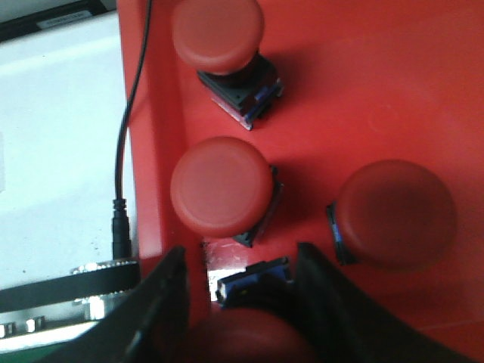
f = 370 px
Input: Does the button seen at (222, 184) surpass 9 cm in width? Answer yes or no.
Output: no
Input: Quick one: the button seen at (222, 184) or the red plastic tray, which is farther out from the camera?
Output: red plastic tray
